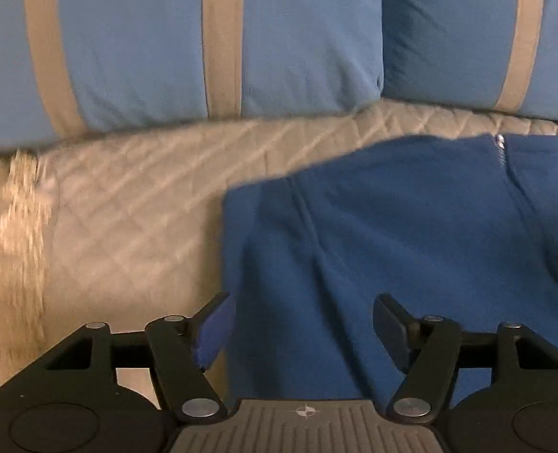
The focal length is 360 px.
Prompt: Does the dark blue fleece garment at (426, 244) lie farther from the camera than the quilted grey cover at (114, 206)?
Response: no

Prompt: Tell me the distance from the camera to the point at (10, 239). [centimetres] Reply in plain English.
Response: The point at (10, 239) has a depth from the camera of 31.8 centimetres.

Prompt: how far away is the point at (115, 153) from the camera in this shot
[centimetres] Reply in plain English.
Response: From where the picture was taken, the point at (115, 153) is about 39.5 centimetres away.

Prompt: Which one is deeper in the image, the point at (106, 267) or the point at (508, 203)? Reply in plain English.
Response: Of the point at (508, 203) and the point at (106, 267), the more remote from the camera is the point at (106, 267).

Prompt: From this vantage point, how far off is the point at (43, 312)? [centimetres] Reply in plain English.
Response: Seen from the camera, the point at (43, 312) lies at a depth of 28.5 centimetres.

